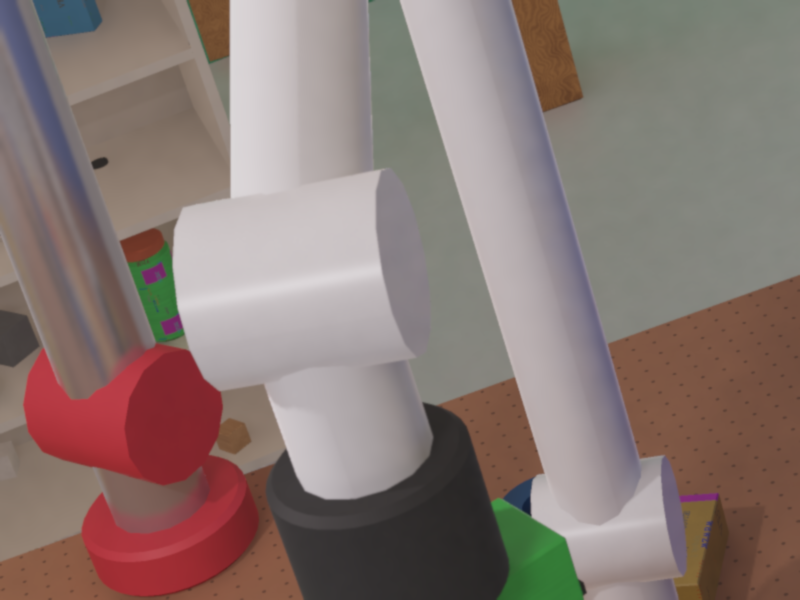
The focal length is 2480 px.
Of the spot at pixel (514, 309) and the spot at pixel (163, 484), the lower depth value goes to the spot at pixel (514, 309).
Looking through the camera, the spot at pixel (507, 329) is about 1.17 m away.
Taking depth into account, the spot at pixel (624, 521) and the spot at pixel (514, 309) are 0.13 m apart.
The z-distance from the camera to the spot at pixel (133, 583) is 1.53 m.
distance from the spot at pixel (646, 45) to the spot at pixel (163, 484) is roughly 2.74 m
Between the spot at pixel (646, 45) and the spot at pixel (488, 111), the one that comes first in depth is the spot at pixel (488, 111).
